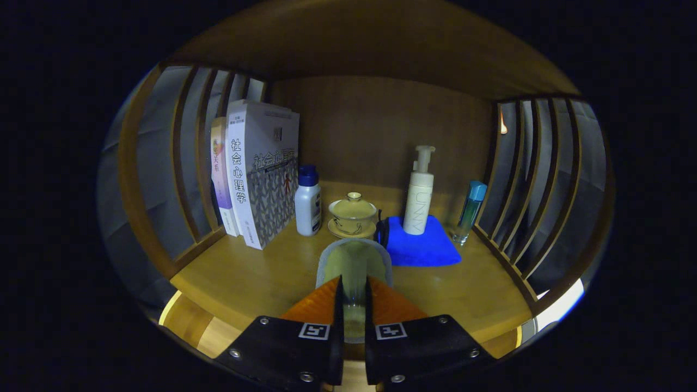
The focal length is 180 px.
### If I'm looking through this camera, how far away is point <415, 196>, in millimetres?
307 millimetres

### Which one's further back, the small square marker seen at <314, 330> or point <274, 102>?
point <274, 102>

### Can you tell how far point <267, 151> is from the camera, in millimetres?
246 millimetres

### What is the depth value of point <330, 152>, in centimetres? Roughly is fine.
37 centimetres

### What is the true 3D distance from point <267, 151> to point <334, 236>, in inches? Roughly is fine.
8 inches

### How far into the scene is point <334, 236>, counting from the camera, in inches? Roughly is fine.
13 inches

